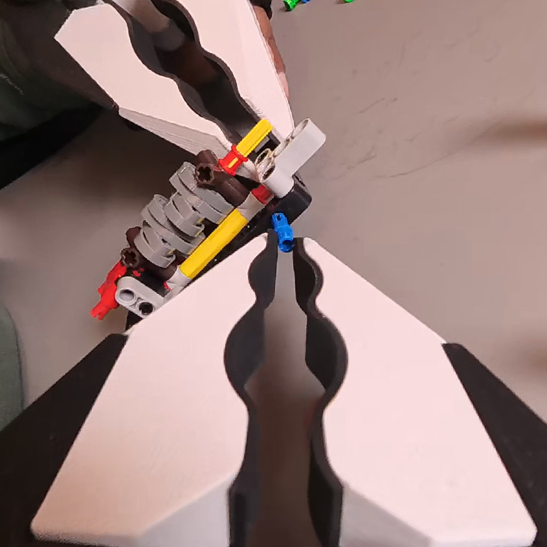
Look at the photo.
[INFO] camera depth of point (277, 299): 0.196 meters.
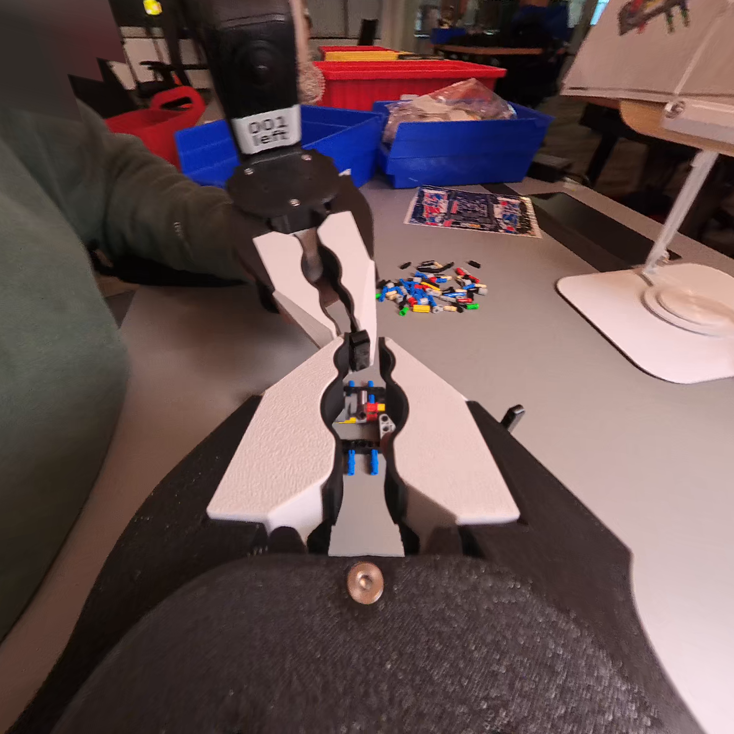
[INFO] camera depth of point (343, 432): 0.235 meters.
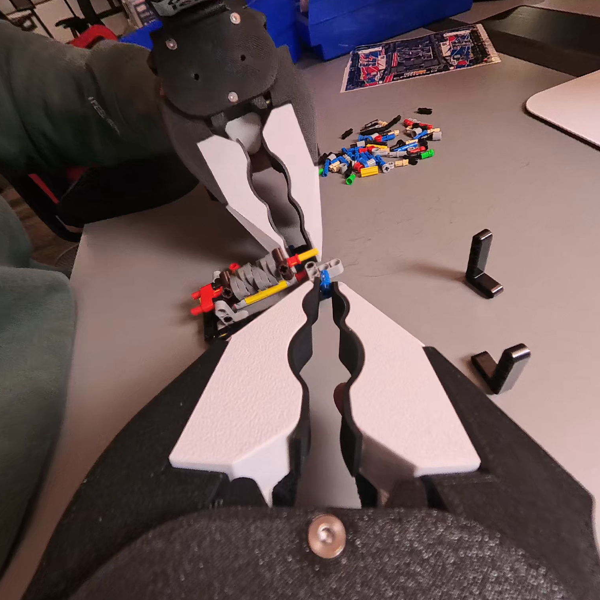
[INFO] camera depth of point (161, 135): 0.323 meters.
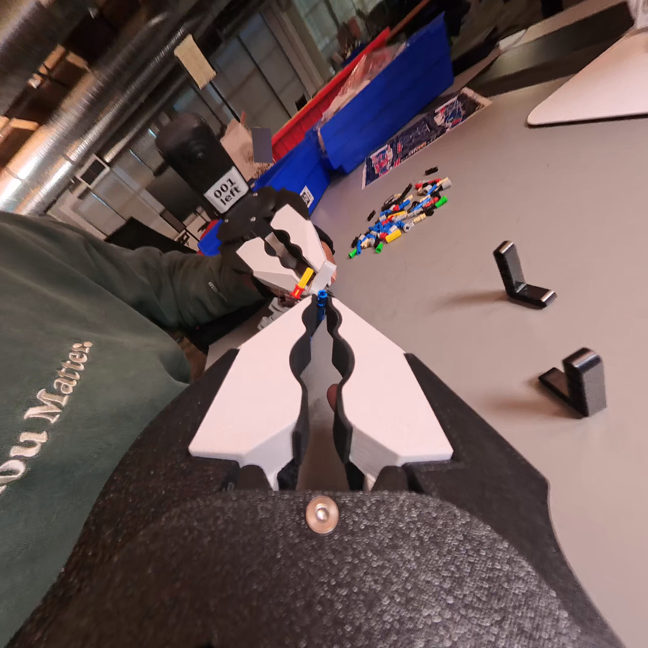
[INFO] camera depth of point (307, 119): 0.735 meters.
